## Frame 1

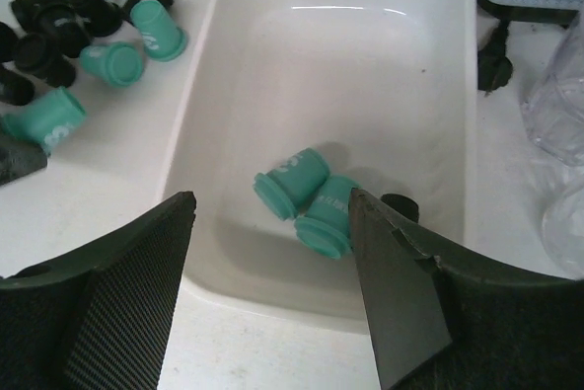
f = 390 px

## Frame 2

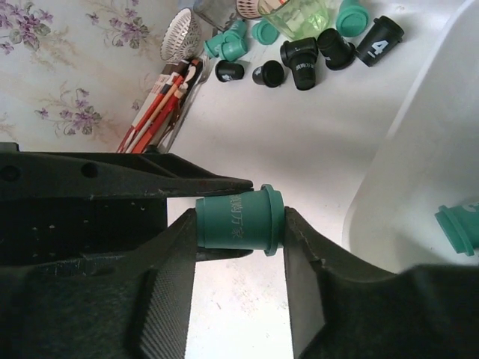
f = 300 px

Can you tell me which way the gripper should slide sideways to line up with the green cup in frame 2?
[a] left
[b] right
b

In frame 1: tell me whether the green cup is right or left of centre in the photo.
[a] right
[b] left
b

